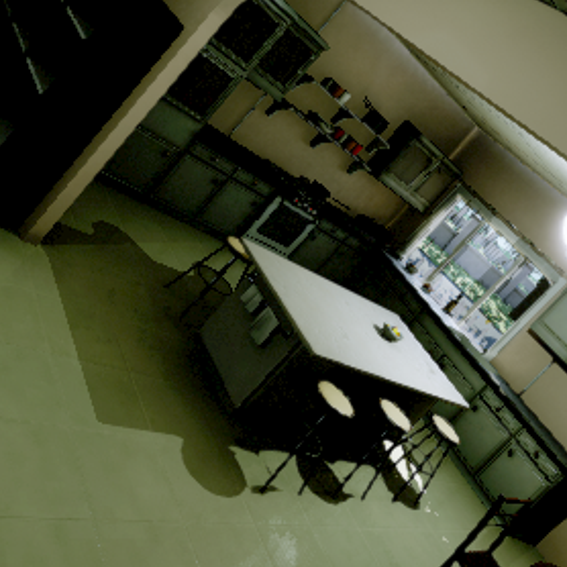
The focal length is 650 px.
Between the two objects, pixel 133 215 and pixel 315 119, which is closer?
pixel 133 215

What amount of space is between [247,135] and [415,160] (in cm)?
239

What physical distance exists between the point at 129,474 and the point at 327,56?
4.69 meters

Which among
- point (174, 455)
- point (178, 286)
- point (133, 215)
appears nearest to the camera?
point (174, 455)

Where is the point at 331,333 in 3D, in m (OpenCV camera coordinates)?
(0.34, 0.31, 4.36)

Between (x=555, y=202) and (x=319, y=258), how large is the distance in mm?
2845

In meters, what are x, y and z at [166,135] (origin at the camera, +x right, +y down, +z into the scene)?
(-1.00, -1.34, 5.85)

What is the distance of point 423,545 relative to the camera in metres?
4.85

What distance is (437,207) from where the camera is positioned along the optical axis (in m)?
8.25

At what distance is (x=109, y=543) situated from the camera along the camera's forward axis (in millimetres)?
2998

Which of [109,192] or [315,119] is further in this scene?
[315,119]

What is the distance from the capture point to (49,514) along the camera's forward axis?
9.55 feet

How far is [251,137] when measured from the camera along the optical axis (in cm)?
685

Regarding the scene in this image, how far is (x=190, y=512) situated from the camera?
3473mm

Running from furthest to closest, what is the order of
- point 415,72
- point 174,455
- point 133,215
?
point 415,72, point 133,215, point 174,455

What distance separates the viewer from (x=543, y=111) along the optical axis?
7.05ft

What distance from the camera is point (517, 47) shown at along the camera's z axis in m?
2.30

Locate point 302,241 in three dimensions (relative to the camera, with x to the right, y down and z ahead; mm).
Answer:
(260, -503, 7356)

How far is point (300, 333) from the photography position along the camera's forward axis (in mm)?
4001

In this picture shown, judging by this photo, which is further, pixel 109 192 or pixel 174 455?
pixel 109 192

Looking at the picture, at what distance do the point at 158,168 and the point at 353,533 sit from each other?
3.50 meters

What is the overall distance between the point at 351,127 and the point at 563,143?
213 inches

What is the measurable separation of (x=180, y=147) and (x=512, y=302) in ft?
98.7
